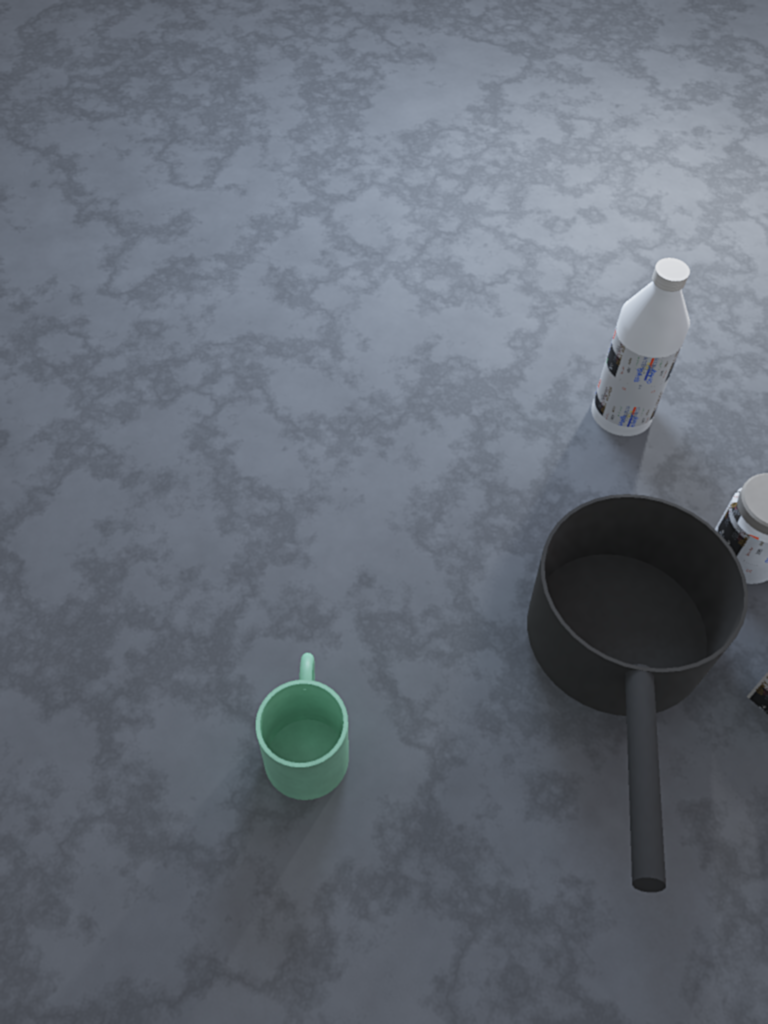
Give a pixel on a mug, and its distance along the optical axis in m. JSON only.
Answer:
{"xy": [303, 736], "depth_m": 0.780}

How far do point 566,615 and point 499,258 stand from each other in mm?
493

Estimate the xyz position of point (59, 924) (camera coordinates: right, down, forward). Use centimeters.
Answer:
(-24.3, 30.9, 69.7)

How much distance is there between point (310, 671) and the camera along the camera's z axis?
0.745 metres

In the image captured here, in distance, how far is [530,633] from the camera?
832 mm

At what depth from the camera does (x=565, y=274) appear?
111.9cm

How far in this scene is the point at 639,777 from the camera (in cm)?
65.8

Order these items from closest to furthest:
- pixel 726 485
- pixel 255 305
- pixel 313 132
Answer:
pixel 726 485 → pixel 255 305 → pixel 313 132

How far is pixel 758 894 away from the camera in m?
0.720

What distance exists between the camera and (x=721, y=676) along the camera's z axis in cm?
82.4

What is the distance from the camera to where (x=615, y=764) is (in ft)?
2.547

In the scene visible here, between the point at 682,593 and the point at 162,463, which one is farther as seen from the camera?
the point at 162,463

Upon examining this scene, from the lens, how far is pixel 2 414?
3.203ft

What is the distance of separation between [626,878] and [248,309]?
0.714m

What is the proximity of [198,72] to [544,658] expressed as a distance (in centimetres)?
102.0

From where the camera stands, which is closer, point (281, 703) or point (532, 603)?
point (281, 703)

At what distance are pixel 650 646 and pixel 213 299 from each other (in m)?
0.622

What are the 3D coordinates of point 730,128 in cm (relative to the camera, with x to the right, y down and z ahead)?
(48.3, -53.5, 129.8)
